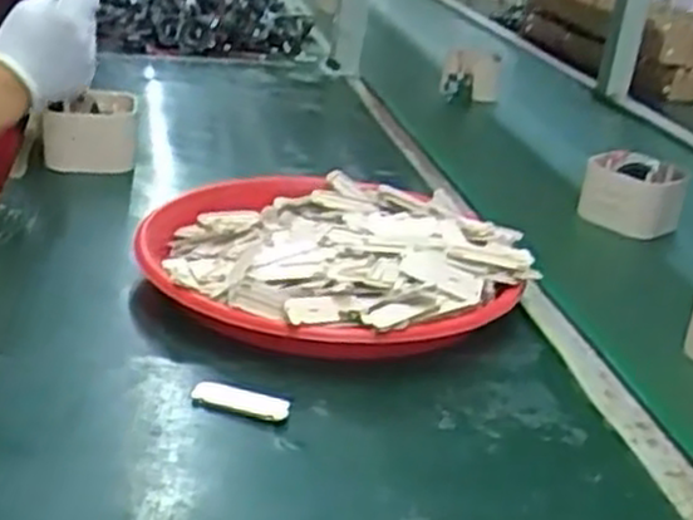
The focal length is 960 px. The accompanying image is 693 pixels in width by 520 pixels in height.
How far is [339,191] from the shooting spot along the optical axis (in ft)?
2.824

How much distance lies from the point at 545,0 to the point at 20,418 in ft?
5.114

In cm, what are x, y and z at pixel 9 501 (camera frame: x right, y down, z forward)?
(-17.1, 12.2, 48.5)

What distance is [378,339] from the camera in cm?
61.6

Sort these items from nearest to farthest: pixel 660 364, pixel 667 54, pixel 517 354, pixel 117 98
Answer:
1. pixel 517 354
2. pixel 660 364
3. pixel 117 98
4. pixel 667 54

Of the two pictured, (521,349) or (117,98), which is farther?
(117,98)

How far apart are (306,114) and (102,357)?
0.665 meters

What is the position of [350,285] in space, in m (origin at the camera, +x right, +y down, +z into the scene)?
(0.003, 0.017, 0.646)

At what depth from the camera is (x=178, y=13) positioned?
151.1cm

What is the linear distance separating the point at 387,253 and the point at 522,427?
0.555 ft

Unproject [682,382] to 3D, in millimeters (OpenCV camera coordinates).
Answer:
(275, 100, 788)

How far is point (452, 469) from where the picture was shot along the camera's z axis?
54.6 centimetres

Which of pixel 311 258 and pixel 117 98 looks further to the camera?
pixel 117 98

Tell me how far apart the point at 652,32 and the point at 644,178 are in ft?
1.950

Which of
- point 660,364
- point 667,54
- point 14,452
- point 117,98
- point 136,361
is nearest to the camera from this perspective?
point 14,452

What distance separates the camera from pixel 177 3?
1561 mm

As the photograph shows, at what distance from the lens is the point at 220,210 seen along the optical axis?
83.9 cm

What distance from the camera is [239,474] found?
52.3 centimetres

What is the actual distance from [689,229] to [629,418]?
1.527 feet

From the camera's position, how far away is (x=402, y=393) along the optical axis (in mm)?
623

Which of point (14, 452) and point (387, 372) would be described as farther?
point (387, 372)

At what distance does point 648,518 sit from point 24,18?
0.695 meters

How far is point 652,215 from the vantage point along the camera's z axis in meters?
0.957
